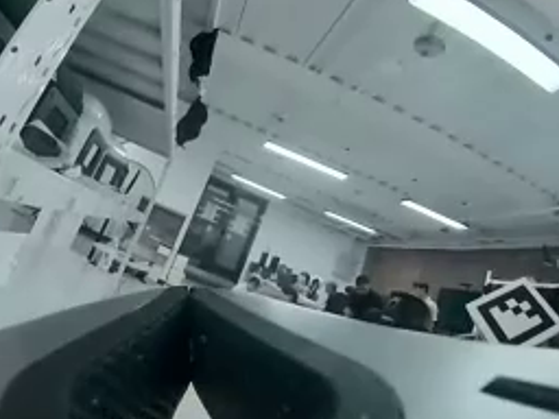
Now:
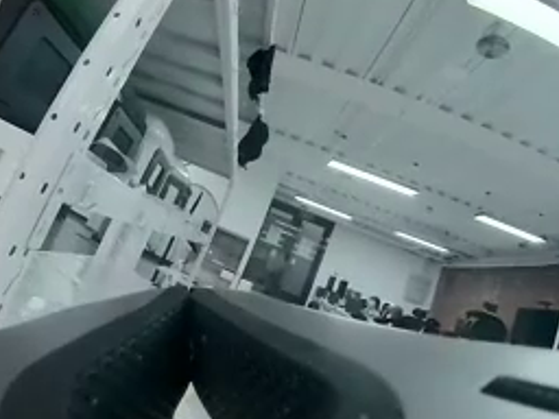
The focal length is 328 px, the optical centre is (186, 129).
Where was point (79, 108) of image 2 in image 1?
[5, 99]
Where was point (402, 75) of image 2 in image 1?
[340, 65]
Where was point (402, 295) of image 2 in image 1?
[331, 272]
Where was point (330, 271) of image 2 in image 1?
[263, 247]
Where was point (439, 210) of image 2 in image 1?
[368, 193]
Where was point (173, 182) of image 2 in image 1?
[110, 161]
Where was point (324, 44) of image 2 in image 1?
[267, 30]
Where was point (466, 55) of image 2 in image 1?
[402, 52]
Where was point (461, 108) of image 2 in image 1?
[394, 100]
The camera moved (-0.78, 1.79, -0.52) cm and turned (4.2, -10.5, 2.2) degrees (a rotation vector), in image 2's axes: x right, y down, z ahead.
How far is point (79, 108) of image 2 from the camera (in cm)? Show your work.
In image 1: (5, 99)
Lens distortion: too large to triangulate
Depth ≈ 28.3 cm
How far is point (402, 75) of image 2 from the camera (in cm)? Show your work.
In image 1: (340, 65)
Lens distortion: too large to triangulate
Depth ≈ 253.8 cm
